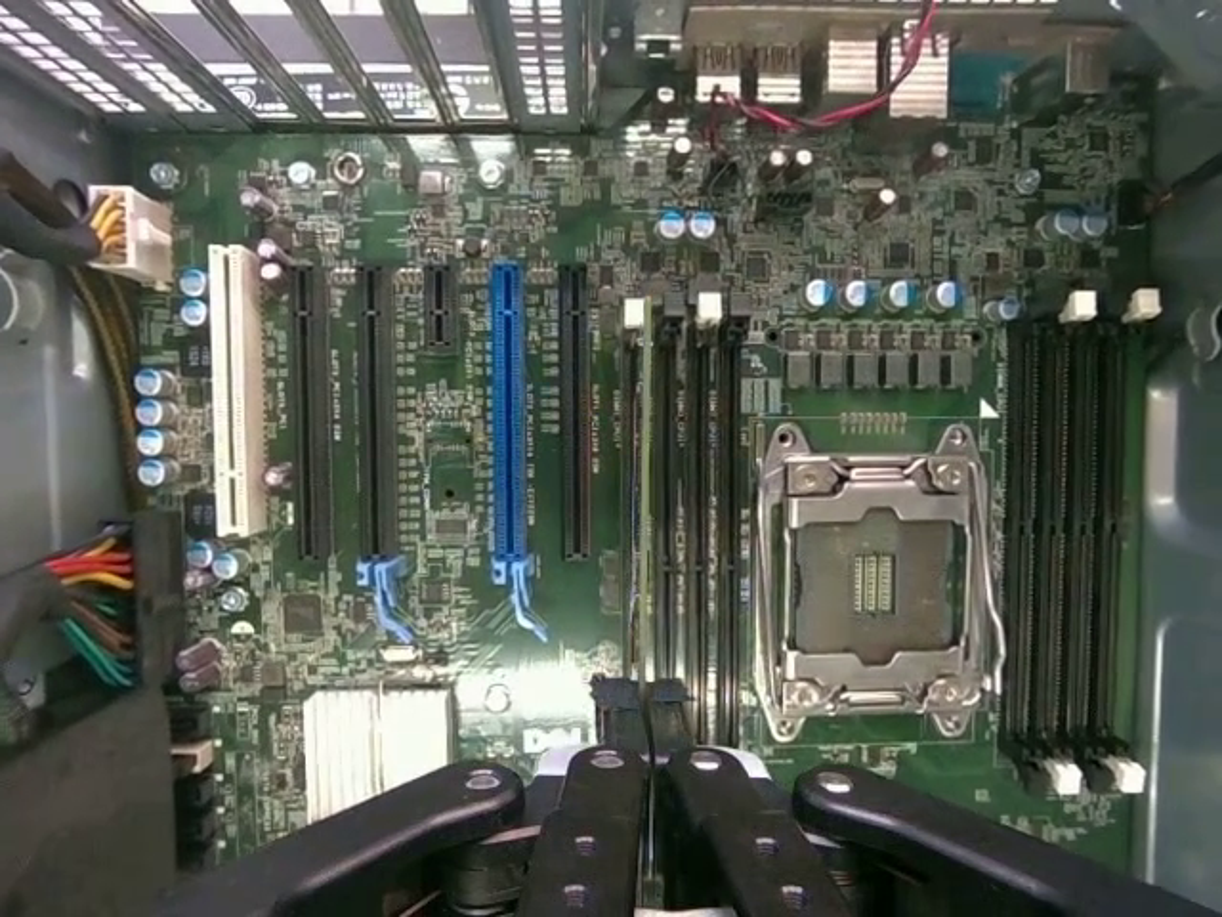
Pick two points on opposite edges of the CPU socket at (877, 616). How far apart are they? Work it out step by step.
Actual size ≈ 8.2 cm
Opposite edges: (874, 455), (880, 711)
Size in the image = √((880 − 874)² + (711 − 455)²) = 256 px
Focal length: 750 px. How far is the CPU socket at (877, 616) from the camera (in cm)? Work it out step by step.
Distance from the camera = focal length × actual size / size in the image = 750 × 8.2 / 256 = 24.0 cm
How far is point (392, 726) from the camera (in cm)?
23.2
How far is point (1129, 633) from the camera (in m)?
0.247
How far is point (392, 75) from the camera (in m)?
0.198
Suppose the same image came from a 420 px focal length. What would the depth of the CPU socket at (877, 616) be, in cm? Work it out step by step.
Distance from the camera = focal length × actual size / size in the image = 420 × 8.2 / 256 = 13.5 cm
